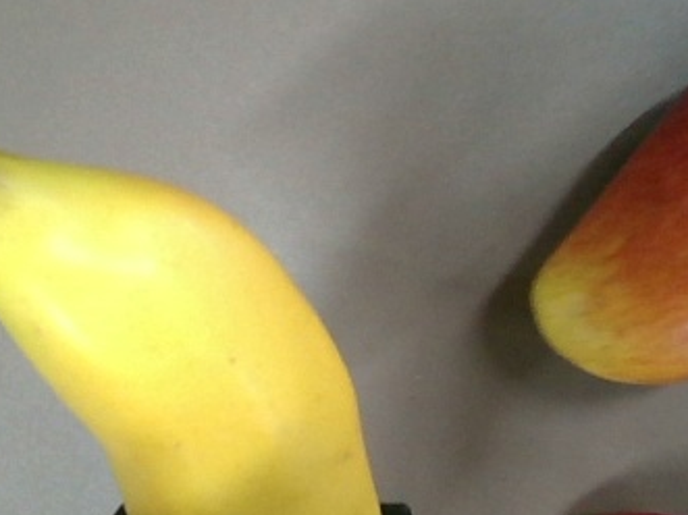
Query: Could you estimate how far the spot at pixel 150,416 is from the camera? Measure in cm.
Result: Roughly 11.6 cm.
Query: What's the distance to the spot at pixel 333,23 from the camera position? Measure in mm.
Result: Maybe 254 mm.
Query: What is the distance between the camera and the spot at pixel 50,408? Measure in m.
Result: Its depth is about 0.275 m.
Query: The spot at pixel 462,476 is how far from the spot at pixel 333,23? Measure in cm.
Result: Approximately 15.1 cm.
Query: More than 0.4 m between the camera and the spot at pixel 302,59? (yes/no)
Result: No.
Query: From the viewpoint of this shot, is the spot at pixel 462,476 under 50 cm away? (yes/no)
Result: Yes.
